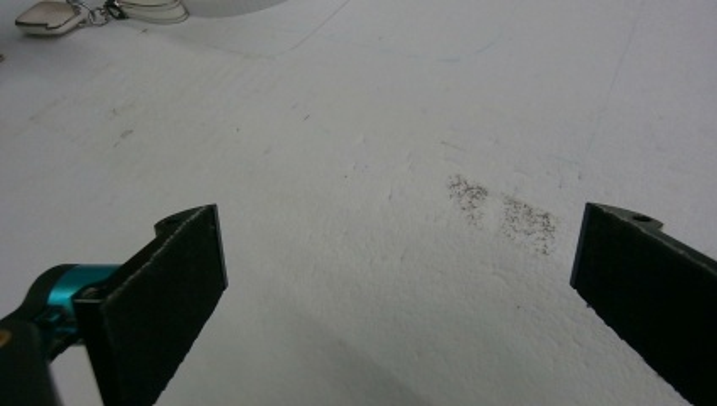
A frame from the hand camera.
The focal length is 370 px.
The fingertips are 5 centimetres off the table.
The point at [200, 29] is 0 centimetres above the table.
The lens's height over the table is 14 centimetres.
